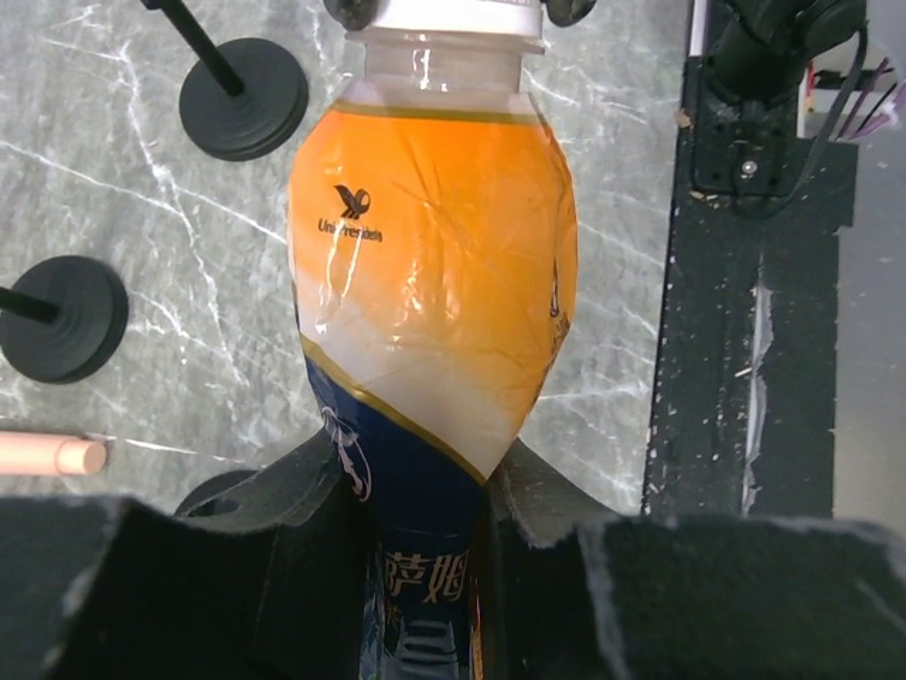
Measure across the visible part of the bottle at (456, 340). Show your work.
Real span ≈ 4.1 cm
Edges: (302, 340), (562, 340)
Span in the image = 562 - 302 = 260 px
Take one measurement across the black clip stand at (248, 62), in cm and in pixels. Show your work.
Real span ≈ 9.4 cm
Edges: (184, 84), (285, 51)
Span in the image = sqrt((285 - 184)^2 + (84 - 51)^2) = 106 px
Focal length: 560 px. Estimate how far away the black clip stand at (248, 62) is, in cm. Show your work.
Distance = focal length * real span / span in the image = 560 * 9.4 / 106 = 49.7 cm
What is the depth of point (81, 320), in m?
0.446
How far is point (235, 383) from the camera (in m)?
0.433
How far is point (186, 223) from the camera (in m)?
0.471
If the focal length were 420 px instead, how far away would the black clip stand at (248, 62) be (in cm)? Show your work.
Distance = focal length * real span / span in the image = 420 * 9.4 / 106 = 37.2 cm
